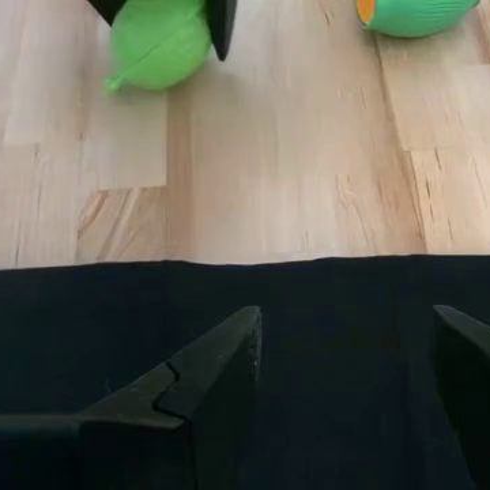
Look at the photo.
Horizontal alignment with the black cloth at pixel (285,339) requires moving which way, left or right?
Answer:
Left.
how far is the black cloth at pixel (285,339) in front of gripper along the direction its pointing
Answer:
8.2 cm.
